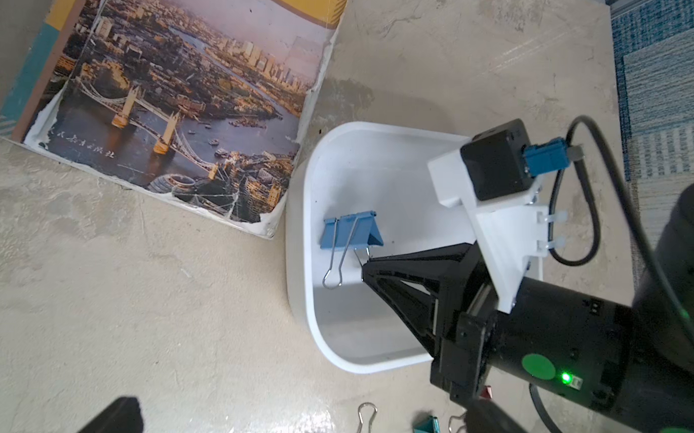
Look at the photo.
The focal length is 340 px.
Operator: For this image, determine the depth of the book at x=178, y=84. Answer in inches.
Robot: 8.7 inches.
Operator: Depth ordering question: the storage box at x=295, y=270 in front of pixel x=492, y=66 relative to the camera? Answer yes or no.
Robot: Yes.
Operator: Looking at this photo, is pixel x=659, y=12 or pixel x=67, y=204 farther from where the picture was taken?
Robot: Pixel x=659, y=12.
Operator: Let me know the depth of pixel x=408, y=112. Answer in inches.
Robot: 13.9 inches.
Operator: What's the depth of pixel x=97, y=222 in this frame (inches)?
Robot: 8.0 inches.
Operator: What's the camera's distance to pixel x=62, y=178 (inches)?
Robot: 7.6 inches.
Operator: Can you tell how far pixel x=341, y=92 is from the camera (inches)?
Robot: 12.2 inches.
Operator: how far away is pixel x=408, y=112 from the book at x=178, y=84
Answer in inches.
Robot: 8.6 inches.
